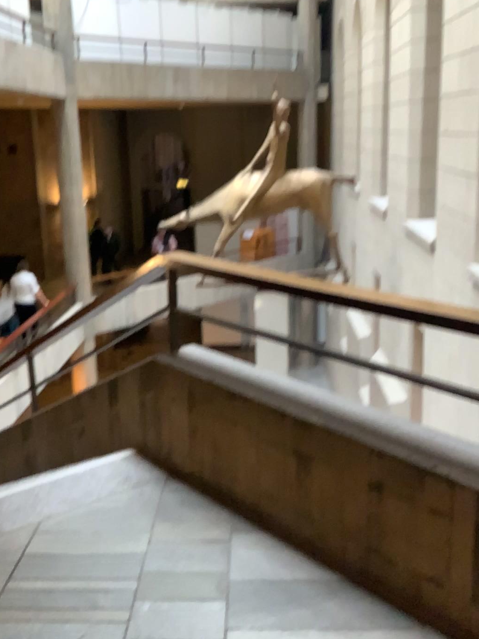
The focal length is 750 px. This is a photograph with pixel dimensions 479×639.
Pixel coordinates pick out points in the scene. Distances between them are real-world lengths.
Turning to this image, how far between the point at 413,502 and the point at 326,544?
432mm

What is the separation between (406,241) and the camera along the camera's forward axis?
2.36m

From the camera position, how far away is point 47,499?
2984mm

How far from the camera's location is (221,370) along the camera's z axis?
120 inches

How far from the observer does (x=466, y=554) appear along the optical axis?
2.20 meters

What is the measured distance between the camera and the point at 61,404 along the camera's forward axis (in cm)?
437

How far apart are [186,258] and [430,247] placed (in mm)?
1280

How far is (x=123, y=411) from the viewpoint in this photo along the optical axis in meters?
3.77

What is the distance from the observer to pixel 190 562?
2.54m

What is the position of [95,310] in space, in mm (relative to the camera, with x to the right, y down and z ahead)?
(-760, -46, 3940)

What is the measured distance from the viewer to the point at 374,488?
8.04 feet

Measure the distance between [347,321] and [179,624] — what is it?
1.10 metres

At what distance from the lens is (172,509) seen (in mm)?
2910

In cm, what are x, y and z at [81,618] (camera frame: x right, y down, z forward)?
(-48, 90, 227)

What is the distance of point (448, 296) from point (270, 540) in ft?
3.60

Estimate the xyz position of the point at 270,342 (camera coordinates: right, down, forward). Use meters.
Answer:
(0.12, 0.09, 2.97)

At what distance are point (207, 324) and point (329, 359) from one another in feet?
2.43
